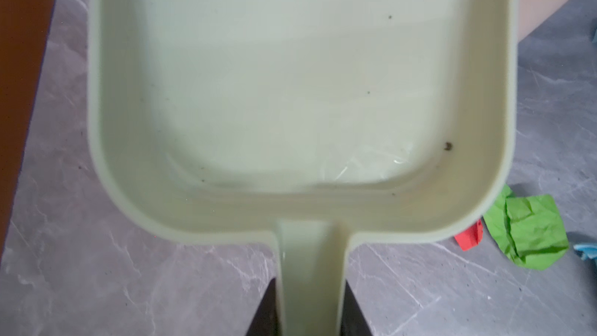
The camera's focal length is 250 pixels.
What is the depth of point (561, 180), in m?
0.27
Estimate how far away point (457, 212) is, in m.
0.07
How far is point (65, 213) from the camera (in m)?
0.30
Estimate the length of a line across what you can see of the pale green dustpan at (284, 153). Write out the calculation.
Real span ~ 11.5 cm
Endpoints: (91, 153), (512, 153)
Span in pixels = 512 - 91 = 421 px
